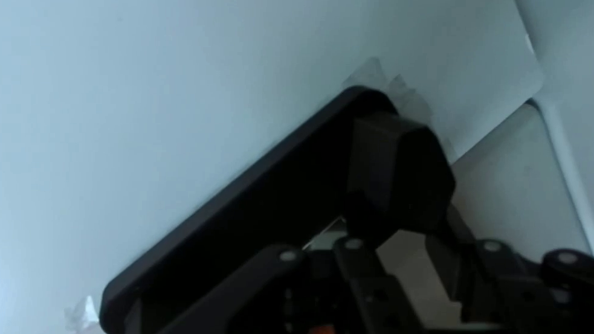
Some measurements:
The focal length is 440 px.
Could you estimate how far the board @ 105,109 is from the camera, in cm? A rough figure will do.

~17 centimetres

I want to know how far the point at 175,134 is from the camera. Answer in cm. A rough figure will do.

~18 centimetres

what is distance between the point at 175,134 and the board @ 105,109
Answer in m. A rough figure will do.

~0.03 metres

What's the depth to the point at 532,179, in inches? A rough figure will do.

~10 inches

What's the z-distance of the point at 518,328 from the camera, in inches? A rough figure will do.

~3 inches

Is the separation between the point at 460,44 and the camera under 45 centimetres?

yes

